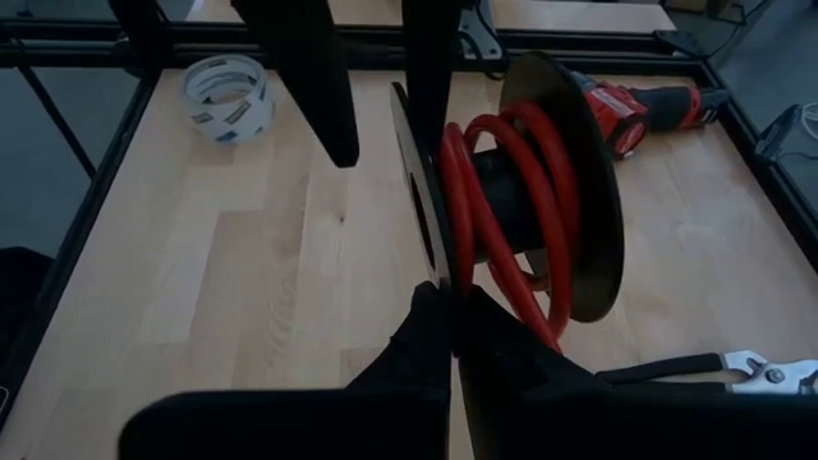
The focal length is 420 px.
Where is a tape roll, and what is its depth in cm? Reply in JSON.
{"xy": [225, 84], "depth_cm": 49.1}
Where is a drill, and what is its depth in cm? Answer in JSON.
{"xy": [632, 110], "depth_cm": 43.9}
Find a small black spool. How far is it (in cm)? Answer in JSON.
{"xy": [541, 83], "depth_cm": 10.3}
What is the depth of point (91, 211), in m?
0.413
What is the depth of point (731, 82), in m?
1.856
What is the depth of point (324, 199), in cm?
43.4
